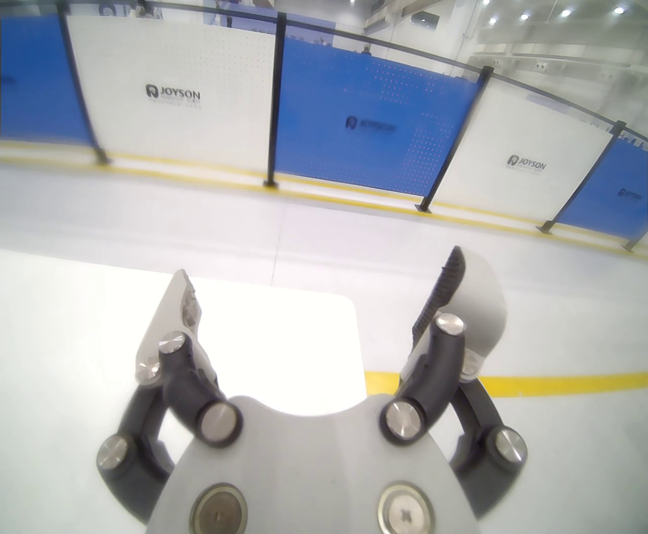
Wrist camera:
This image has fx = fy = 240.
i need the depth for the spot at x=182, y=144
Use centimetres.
The spot at x=182, y=144 sits 192.7 centimetres from the camera.
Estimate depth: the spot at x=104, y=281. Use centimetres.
The spot at x=104, y=281 is at a depth of 43.5 centimetres.
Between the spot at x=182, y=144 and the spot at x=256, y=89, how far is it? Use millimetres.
Straight-line distance, the spot at x=256, y=89 to the spot at x=182, y=144: 761 millimetres.
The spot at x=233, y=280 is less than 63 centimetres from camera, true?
No.
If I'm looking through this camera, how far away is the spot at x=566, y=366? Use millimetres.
The spot at x=566, y=366 has a depth from the camera of 1231 millimetres.
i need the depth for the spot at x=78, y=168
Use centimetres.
Seen from the camera, the spot at x=78, y=168 lies at a depth of 181.8 centimetres.
